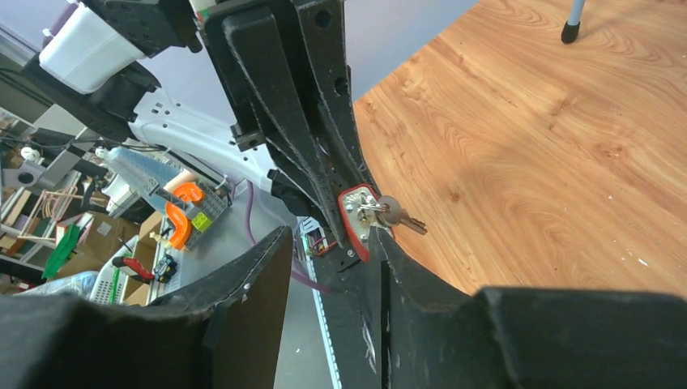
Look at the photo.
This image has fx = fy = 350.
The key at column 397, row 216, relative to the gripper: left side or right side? My answer: right.
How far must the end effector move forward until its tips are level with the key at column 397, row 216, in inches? Around 0.5 inches to go.
